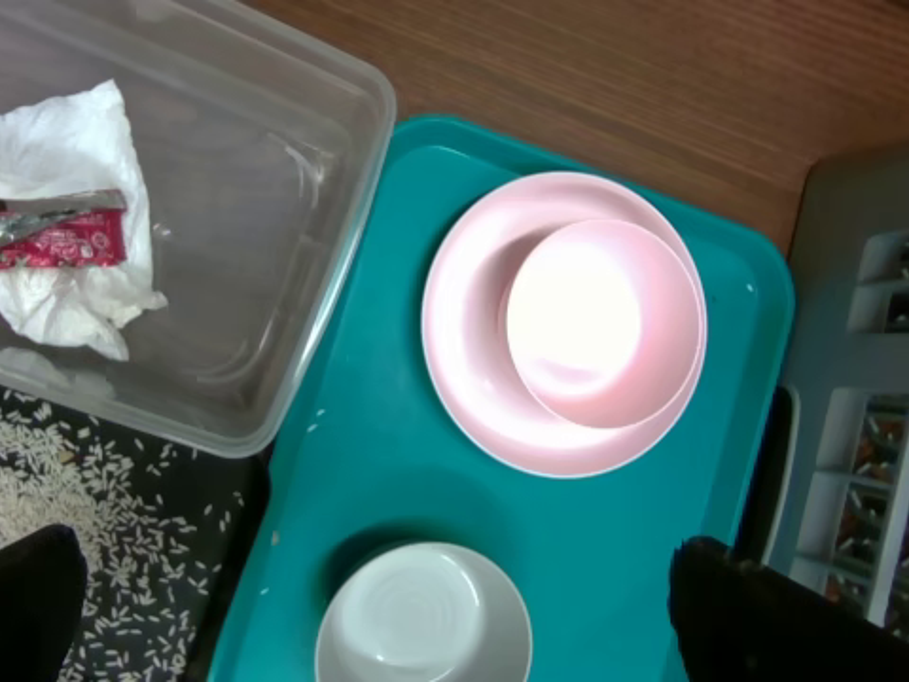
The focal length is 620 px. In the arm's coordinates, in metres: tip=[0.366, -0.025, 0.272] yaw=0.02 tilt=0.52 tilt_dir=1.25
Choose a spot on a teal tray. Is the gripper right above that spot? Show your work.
Teal tray: pixel (385, 480)
Spot straight below the gripper: (292, 412)
Gap right in the image: about 0.056 m
Gap up in the image: about -0.041 m
Image right, in the arm's axes = (cos(yaw), sin(yaw)) = (cos(0.02), sin(0.02)) = (1.000, 0.020)
Image up, in the arm's axes = (-sin(yaw), cos(yaw)) = (-0.020, 1.000)
Move = gap right * image right + gap up * image up = 0.056 * (1.000, 0.020) + (-0.041) * (-0.020, 1.000) = (0.057, -0.040) m
Goal = tip + move = (0.366, -0.025) + (0.057, -0.040) = (0.423, -0.065) m
Length of the move = sqrt(0.057^2 + (-0.040)^2) = 0.070 m
Lined up (within 0.02 m)? 0.070 >= 0.02, so no
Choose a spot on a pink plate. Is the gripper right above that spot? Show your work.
Pink plate: pixel (536, 442)
Spot straight below the gripper: (292, 412)
Gap right in the image: about 0.150 m
Gap up in the image: about -0.019 m
Image right, in the arm's axes = (cos(yaw), sin(yaw)) = (cos(0.02), sin(0.02)) = (1.000, 0.020)
Image up, in the arm's axes = (-sin(yaw), cos(yaw)) = (-0.020, 1.000)
Move = gap right * image right + gap up * image up = 0.150 * (1.000, 0.020) + (-0.019) * (-0.020, 1.000) = (0.150, -0.016) m
Goal = tip + move = (0.366, -0.025) + (0.150, -0.016) = (0.516, -0.041) m
Length of the move = sqrt(0.150^2 + (-0.016)^2) = 0.151 m
Lined up (within 0.02 m)? 0.151 >= 0.02, so no
